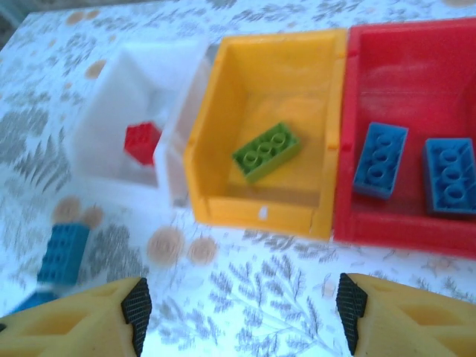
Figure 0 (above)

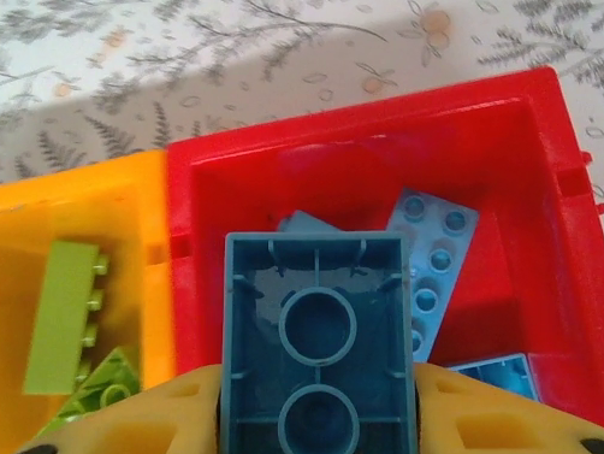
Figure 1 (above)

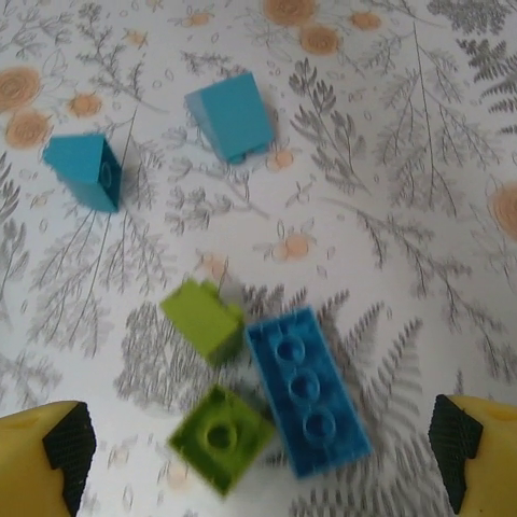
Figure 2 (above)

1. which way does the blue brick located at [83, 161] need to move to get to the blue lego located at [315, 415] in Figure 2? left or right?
right
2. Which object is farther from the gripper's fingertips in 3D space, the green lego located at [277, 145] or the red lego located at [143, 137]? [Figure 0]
the red lego
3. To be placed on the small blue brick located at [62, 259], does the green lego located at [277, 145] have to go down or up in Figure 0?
down
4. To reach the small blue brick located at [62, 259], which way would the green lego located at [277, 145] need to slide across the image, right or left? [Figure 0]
left
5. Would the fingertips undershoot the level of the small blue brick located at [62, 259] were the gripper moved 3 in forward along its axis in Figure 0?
yep
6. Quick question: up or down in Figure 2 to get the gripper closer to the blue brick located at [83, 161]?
up
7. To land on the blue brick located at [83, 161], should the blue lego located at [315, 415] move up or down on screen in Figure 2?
up
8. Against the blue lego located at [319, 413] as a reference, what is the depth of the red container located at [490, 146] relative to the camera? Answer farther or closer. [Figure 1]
farther
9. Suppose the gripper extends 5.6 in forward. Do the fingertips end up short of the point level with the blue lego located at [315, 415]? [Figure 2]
nope
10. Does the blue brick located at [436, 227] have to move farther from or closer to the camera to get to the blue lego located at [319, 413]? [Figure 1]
closer
